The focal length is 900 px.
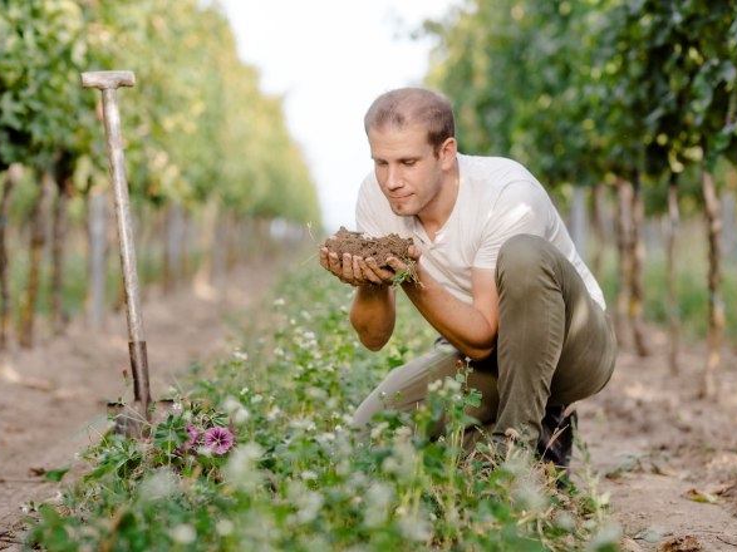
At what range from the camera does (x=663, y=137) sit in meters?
7.20

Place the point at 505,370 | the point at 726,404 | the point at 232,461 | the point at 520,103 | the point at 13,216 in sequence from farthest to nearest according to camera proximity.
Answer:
the point at 13,216
the point at 520,103
the point at 726,404
the point at 505,370
the point at 232,461

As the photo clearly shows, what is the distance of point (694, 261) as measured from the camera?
672 inches

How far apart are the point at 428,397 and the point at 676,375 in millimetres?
5579

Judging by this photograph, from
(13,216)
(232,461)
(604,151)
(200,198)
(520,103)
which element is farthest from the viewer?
(13,216)

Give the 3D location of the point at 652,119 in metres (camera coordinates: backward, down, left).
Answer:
(-6.40, -1.11, -2.01)

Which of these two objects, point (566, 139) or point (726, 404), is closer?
point (726, 404)

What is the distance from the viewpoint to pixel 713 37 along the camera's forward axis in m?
5.29

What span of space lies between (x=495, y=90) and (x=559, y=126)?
3.94 metres

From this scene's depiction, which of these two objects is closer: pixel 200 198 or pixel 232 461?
pixel 232 461

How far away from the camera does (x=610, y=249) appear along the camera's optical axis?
2680cm

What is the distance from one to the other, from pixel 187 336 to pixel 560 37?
234 inches

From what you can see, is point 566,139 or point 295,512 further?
point 566,139

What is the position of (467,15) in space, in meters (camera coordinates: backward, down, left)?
(-15.68, -4.52, -1.72)

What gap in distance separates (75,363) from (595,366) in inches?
257

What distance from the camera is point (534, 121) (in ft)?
35.4

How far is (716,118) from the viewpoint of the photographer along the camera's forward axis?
18.2 ft

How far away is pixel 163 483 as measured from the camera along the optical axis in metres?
2.58

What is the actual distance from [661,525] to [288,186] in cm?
3321

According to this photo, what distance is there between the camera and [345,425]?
3.24 metres

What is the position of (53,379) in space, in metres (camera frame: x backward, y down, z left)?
(-8.03, 0.92, 2.79)

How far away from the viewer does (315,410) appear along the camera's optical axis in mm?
4022

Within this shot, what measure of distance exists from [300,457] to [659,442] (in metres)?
3.12
